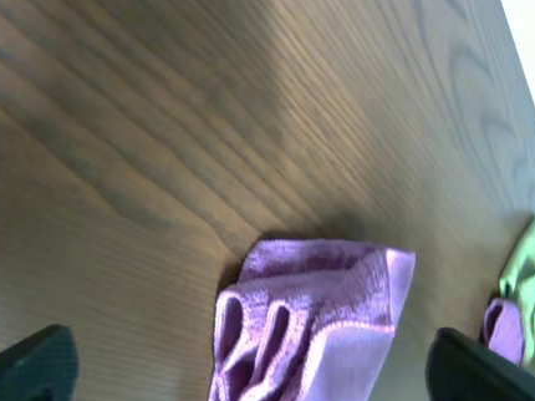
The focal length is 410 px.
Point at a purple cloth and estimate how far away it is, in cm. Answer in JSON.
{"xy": [503, 331], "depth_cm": 51.6}
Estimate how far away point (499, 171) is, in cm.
47.8
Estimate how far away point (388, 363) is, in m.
0.373
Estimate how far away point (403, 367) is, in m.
0.398
